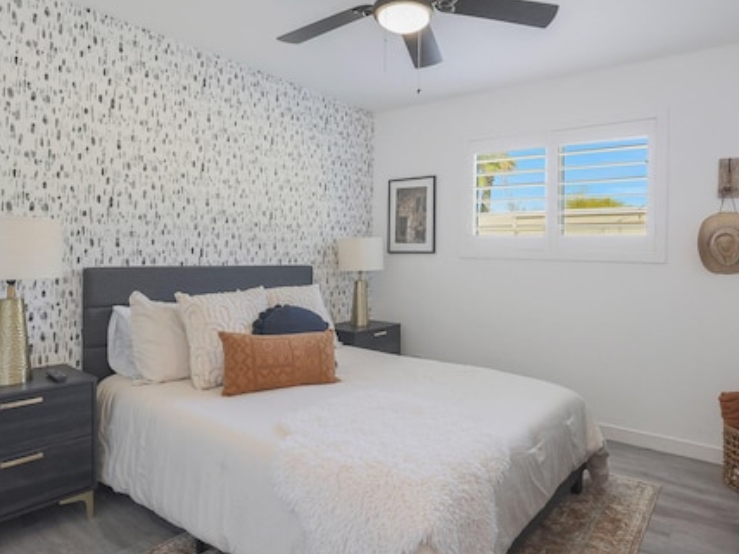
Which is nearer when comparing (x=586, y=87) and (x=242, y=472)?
(x=242, y=472)

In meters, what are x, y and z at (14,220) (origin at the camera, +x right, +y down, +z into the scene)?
(-1.51, -0.25, 2.32)

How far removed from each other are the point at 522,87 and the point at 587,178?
3.00 ft

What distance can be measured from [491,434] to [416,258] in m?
2.68

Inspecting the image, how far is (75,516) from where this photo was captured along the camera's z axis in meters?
2.67

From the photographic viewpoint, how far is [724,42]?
282 centimetres

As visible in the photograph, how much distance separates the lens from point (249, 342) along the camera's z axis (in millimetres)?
2623

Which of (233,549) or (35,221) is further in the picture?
(35,221)

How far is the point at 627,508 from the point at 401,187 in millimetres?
3064

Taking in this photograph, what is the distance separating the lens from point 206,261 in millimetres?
3535

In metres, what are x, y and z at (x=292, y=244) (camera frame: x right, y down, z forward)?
(-0.60, -0.27, 4.09)

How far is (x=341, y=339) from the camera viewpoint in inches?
163

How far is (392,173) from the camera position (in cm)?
462

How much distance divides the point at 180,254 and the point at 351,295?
5.59 feet

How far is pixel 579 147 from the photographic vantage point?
3.50 m

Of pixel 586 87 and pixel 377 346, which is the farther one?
pixel 377 346

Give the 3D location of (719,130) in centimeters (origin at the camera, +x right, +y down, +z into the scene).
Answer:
(222, -93, 291)

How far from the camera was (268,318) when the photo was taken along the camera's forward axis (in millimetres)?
2931

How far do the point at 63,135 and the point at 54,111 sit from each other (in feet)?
0.42

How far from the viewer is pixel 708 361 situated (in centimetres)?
300

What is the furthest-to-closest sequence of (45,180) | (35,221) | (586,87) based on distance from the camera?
1. (586,87)
2. (45,180)
3. (35,221)

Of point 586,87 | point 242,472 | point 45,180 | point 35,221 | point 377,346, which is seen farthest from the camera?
point 377,346

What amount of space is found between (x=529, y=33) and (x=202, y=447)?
2.77 metres
